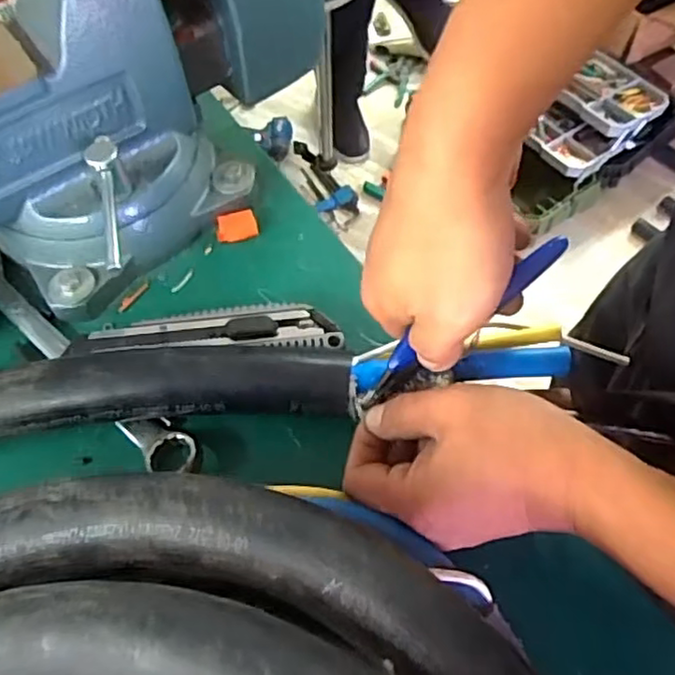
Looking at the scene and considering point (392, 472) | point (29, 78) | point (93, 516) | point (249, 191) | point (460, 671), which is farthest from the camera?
point (249, 191)

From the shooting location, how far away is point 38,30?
382 millimetres

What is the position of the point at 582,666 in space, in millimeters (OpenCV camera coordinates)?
(117, 157, 319)

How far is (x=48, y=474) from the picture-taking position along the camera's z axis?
0.39 meters

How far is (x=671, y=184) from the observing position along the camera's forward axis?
1.61 metres

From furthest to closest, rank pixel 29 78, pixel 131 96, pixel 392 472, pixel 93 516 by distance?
pixel 131 96, pixel 29 78, pixel 392 472, pixel 93 516

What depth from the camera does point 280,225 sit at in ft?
1.53

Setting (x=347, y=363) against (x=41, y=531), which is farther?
(x=347, y=363)

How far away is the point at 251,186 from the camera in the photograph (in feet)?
1.53

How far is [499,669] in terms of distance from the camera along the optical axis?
22.3cm

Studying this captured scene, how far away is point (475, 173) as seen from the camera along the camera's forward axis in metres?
0.25

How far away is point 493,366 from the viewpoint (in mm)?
370

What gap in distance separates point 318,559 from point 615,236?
1440 mm

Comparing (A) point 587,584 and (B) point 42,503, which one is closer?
(B) point 42,503

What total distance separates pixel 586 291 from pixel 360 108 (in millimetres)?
788

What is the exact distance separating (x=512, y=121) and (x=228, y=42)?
0.844ft

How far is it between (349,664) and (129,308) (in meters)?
0.29

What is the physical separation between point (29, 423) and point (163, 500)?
13.3cm

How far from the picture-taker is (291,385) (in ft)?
1.22

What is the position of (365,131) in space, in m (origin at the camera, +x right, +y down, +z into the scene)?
(0.072, -0.536, 1.739)

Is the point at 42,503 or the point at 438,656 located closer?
the point at 438,656

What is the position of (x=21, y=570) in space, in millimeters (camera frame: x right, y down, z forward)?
(-136, 100, 288)

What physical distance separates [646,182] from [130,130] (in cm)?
147.7
